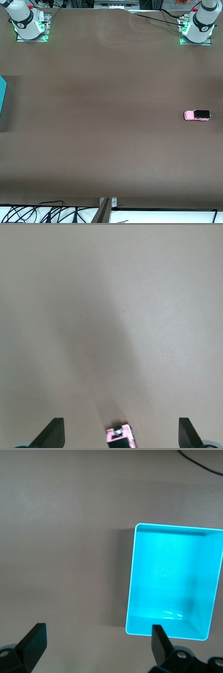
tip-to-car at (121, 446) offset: left: 14 mm, down: 148 mm, forward: 202 mm
